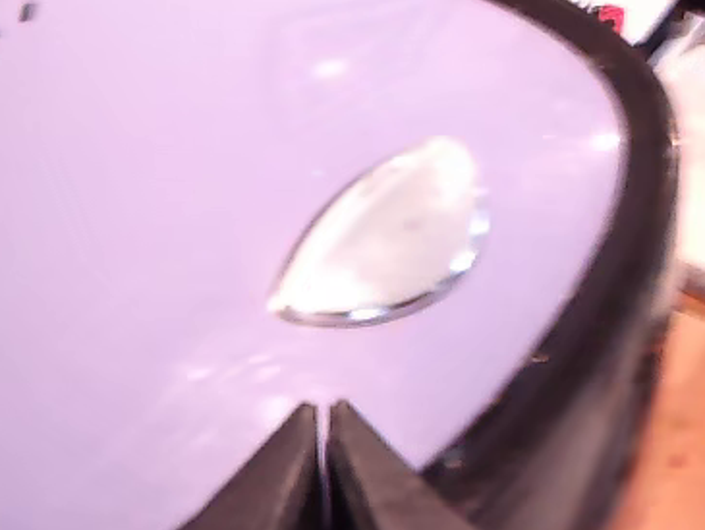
depth at the spot at column 317, row 490 (millimetres) = 116
d(the spot at column 396, row 480, the spot at column 383, row 457) (millimetres) = 7
the spot at column 304, row 459 depth (millimetres) = 111
the spot at column 396, row 480 observed depth (millimetres) = 105
lens-to-spot at column 327, row 501 distance (millimetres) = 121
measured depth of the spot at column 383, row 457 (millimetres) = 112
depth to the spot at column 342, row 443 (millimetres) = 115
